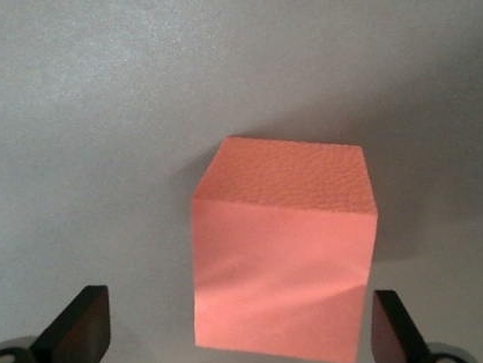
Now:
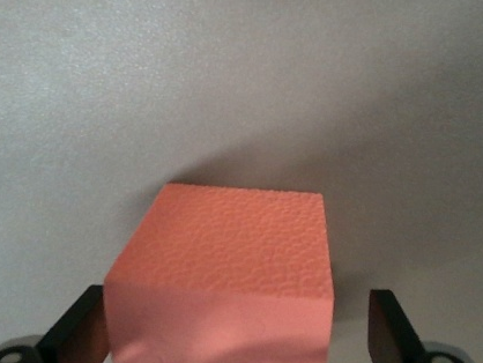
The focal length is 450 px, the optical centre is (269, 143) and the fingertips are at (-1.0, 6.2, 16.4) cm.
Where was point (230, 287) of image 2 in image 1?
[293, 205]
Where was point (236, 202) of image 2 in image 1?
[288, 151]
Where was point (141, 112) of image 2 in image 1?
[208, 74]
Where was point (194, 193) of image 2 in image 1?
[252, 143]
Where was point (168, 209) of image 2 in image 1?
[232, 154]
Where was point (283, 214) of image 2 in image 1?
[330, 159]
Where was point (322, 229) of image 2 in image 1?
[364, 170]
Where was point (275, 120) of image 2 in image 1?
[322, 82]
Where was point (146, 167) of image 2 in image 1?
[209, 122]
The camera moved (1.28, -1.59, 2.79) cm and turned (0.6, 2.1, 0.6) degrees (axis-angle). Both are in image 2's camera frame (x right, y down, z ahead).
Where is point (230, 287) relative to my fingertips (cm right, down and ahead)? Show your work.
In image 1: (293, 205)
Lens distortion: small
With the camera's turn undone = (293, 205) rotated by (-0.6, -2.1, -0.6) degrees = (277, 210)
Disparity in y = 210 - 287 = -77 px
Pixels from centre = 210 - 143 = 67 px
Depth = (focal length * move down - pixels from centre * move ahead) / disparity = (450 * (-1.59) - 67 * 2.79) / (-77) = (-715.5 - 186.93) / (-77) = -902.43 / (-77) = 11.7 cm
Right of the camera = (x - centre x) * depth / focal length = (230 - 269) * 11.7 / 450 = -1.0 cm
Down from the camera = (y - centre y) * depth / focal length = (287 - 143) * 11.7 / 450 = 3.7 cm
From the fingertips = (right, down, depth) - fingertips = (-1.0, 3.7, 11.7) - (-1.0, 6.2, 16.4) = (0.0, -2.5, -4.7) cm
Is that point where the fingertips would close? no
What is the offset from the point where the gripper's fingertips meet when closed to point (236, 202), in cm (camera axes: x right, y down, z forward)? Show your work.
In image 1: (288, 151)
Lens distortion: small
With the camera's turn undone = (288, 151) rotated by (-0.6, -2.1, -0.6) degrees = (272, 156)
Disparity in y = 156 - 202 = -46 px
Pixels from centre = 156 - 143 = 13 px
Depth = (focal length * move down - pixels from centre * move ahead) / disparity = (450 * (-1.59) - 13 * 2.79) / (-46) = (-715.5 - 36.27) / (-46) = -751.77 / (-46) = 16.3 cm
Right of the camera = (x - centre x) * depth / focal length = (236 - 269) * 16.3 / 450 = -1.2 cm
Down from the camera = (y - centre y) * depth / focal length = (202 - 143) * 16.3 / 450 = 2.1 cm
From the fingertips = (right, down, depth) - fingertips = (-1.2, 2.1, 16.3) - (-1.0, 6.2, 16.4) = (-0.2, -4.1, -0.1) cm
Is that point where the fingertips would close? no
